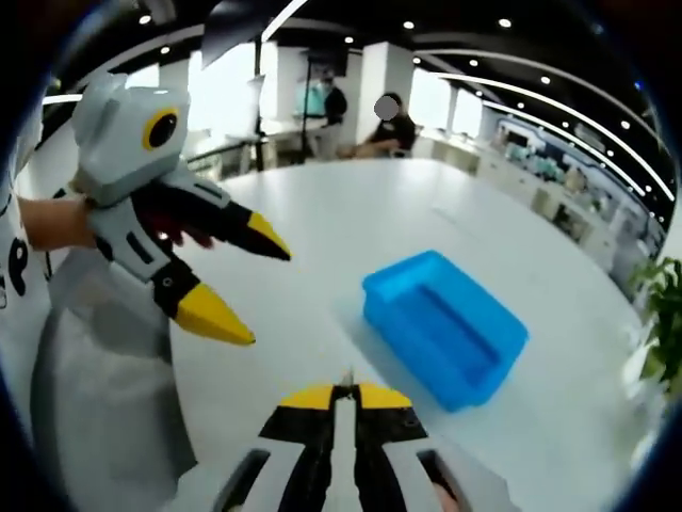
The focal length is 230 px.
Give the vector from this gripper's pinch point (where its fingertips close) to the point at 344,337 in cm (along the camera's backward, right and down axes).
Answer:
(-11.2, -0.3, 1.0)

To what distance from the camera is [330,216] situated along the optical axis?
43.9 centimetres

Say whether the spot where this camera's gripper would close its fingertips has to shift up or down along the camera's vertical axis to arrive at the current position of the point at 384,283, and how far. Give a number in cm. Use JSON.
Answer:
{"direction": "up", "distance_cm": 4.9}

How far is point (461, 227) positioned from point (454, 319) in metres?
0.28

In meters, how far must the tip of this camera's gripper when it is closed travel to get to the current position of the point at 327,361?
0.10

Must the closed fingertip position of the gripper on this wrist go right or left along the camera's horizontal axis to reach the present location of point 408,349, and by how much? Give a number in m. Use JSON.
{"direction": "right", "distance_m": 0.058}

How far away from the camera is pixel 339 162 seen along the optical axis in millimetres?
763

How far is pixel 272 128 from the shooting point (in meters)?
1.91

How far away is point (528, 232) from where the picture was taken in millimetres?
501

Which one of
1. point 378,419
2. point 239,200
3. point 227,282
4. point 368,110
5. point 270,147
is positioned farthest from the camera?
point 368,110

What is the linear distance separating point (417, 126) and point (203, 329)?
232.0cm

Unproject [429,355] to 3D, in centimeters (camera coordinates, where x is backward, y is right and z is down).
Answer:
(-17.7, 7.5, 7.3)

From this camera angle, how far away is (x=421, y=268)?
277 millimetres

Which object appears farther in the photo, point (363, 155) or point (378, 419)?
point (363, 155)

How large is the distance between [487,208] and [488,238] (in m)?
0.22

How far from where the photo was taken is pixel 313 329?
9.57 inches

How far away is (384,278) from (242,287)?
0.18 m

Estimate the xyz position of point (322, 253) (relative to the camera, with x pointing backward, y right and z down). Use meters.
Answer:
(-0.346, -0.033, -0.027)

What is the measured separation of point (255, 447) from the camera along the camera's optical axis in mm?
47

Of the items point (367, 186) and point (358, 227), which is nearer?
point (358, 227)

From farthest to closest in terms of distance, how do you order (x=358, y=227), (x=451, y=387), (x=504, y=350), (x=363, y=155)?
(x=363, y=155), (x=358, y=227), (x=504, y=350), (x=451, y=387)

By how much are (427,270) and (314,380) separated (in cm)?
19.6

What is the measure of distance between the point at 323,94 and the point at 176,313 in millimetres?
1803

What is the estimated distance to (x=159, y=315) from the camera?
0.749 ft

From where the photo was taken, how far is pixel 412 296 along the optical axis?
284 millimetres

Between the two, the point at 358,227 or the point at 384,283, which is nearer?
the point at 384,283

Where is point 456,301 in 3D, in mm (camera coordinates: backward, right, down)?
(-260, 143, 38)
